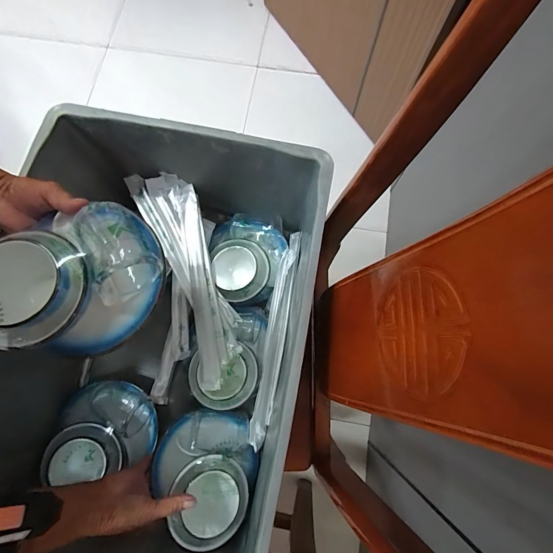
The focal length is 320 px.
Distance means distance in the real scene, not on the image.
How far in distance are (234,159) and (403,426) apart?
23.91 inches

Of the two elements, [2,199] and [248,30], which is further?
[248,30]

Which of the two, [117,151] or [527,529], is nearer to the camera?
[527,529]

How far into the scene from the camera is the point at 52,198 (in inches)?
12.55

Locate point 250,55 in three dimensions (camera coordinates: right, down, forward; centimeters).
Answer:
(-12.0, -99.8, 144.8)

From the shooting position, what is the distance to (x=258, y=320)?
20.96 inches

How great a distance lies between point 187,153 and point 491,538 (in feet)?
2.063

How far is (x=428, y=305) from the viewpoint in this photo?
0.756ft

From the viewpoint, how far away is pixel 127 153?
0.462 m

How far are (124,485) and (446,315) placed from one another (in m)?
0.413

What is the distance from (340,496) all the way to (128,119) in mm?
525

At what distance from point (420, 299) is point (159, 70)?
160.8 centimetres

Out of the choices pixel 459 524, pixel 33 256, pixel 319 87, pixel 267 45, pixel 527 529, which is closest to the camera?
pixel 33 256

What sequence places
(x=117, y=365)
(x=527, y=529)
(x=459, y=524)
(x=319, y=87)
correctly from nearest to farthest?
(x=527, y=529) → (x=459, y=524) → (x=117, y=365) → (x=319, y=87)

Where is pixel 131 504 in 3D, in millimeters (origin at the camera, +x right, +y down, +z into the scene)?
(-167, 262, 367)

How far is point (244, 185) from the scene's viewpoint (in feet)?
1.596

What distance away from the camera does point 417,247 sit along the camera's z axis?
9.82 inches

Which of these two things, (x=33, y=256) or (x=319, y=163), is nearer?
(x=33, y=256)

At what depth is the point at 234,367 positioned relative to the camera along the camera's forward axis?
1.540 feet

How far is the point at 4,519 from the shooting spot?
0.254m

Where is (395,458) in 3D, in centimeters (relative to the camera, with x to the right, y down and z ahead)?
(25.6, 39.1, 68.5)

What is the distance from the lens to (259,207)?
0.538 meters

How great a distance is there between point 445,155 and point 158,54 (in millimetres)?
1335
